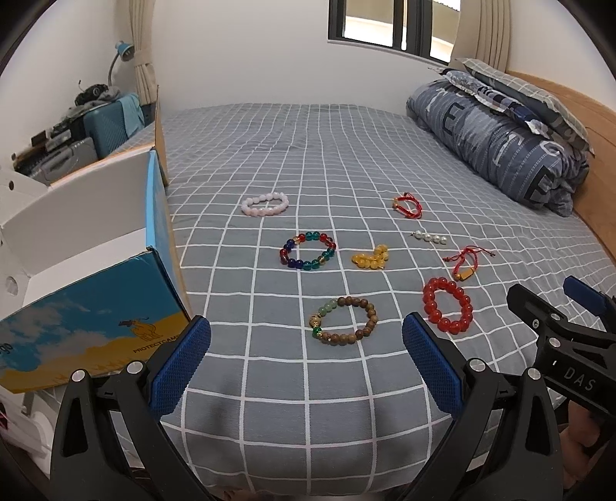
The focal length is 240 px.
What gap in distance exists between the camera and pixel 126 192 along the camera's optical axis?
0.26m

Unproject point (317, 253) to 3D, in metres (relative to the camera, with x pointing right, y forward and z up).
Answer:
(0.014, 0.289, 0.000)

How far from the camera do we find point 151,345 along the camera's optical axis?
163mm

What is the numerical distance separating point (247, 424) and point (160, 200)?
0.756 ft

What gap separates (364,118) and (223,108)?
0.71m

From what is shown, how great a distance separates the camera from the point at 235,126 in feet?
2.79

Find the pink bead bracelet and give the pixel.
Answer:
(265,204)

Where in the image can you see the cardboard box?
[96, 270]

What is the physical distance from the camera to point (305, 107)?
102.6 cm

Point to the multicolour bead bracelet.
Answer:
(308, 250)

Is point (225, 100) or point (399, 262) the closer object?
point (399, 262)

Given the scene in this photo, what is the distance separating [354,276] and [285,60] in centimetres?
120.0

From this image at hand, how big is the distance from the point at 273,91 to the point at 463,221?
3.653 feet

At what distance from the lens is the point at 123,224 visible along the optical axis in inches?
11.17

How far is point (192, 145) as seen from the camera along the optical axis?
701mm

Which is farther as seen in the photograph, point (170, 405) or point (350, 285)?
point (350, 285)

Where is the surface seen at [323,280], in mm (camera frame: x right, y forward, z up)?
(19, 257, -30)

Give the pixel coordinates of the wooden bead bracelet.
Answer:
(344,321)

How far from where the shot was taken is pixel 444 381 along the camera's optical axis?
65 mm

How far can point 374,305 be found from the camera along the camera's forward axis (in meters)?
0.23

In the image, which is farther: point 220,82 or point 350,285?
point 220,82

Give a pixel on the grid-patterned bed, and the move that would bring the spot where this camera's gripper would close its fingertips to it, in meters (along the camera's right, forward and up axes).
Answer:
(308, 154), offset (0.006, 0.491, 0.310)
